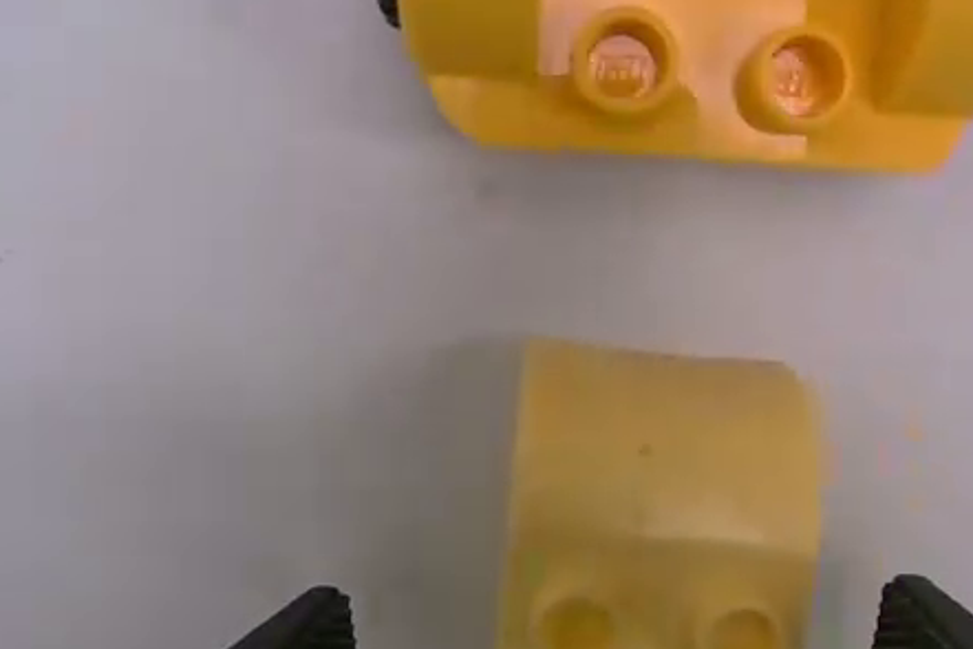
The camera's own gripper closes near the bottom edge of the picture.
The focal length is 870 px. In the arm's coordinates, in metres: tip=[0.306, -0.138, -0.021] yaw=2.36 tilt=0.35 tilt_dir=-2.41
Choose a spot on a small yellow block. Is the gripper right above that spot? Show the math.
Small yellow block: at (651, 530)
Where the gripper would land: (619, 630)
Error right in the picture ≈ 0.003 m
Error up in the picture ≈ 0.016 m
Picture right, in the arm's axes = (cos(yaw), sin(yaw)) = (cos(2.36), sin(2.36)) = (-0.710, 0.704)
Picture up, in the arm's axes = (-sin(yaw), cos(yaw)) = (-0.704, -0.710)
Move = error right · picture right + error up · picture up = 0.003 · (-0.710, 0.704) + 0.016 · (-0.704, -0.710) = (-0.013, -0.009) m
New position = tip + move = (0.306, -0.138) + (-0.013, -0.009) = (0.293, -0.147) m
Length of the move = √((-0.013)² + (-0.009)²) = 0.016 m
Lined up (within 0.02 m)? 0.016 < 0.02, so yes
